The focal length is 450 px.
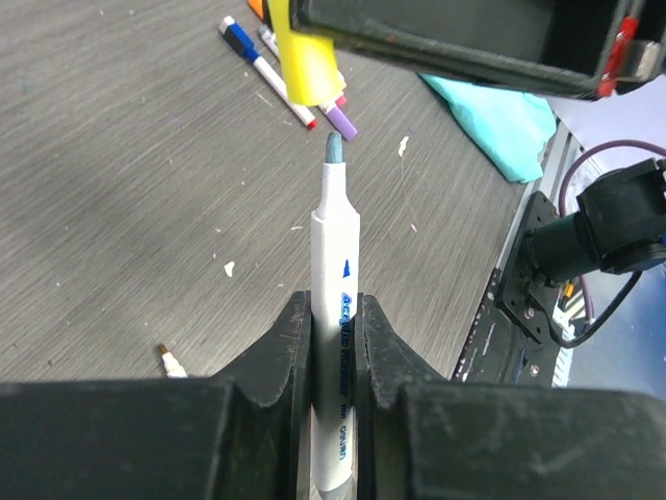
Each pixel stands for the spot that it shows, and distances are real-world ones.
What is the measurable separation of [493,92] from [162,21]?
37.3 cm

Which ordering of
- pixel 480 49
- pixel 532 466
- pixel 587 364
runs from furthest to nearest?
1. pixel 587 364
2. pixel 480 49
3. pixel 532 466

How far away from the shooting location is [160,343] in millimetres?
253

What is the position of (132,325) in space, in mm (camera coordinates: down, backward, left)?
(42, -248, 111)

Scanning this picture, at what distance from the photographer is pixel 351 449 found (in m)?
0.12

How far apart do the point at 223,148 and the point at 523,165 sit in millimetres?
375

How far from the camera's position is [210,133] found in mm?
324

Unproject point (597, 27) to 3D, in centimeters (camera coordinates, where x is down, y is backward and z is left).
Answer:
(-5.5, -11.0, -6.6)

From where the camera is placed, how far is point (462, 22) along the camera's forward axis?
0.339ft

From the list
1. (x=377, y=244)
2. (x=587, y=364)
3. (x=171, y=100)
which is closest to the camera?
(x=171, y=100)

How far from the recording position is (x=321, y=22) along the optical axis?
0.288 feet

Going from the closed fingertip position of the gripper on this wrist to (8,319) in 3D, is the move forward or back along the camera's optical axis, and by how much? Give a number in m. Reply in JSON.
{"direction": "forward", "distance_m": 0.069}

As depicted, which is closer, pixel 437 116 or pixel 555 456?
pixel 555 456

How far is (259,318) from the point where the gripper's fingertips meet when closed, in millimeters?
152

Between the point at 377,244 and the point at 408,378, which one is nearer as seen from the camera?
the point at 408,378

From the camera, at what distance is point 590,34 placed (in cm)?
11.1

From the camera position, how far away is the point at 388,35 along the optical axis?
0.10 meters

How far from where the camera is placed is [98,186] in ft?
0.87

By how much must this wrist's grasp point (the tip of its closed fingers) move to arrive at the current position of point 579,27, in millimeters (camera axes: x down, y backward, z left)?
(-75, 37, -64)

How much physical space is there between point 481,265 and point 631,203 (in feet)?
0.45

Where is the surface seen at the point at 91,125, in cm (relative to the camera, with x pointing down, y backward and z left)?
(-7.7, -27.8, 15.0)

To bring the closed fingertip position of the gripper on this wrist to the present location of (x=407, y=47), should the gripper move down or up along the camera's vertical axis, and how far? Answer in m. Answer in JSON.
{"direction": "up", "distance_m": 0.063}

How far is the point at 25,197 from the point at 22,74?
0.08 m

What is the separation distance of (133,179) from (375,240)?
18.9 centimetres

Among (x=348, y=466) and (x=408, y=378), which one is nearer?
(x=408, y=378)

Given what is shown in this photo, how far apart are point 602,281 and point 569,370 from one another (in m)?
0.17

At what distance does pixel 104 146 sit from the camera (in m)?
0.28
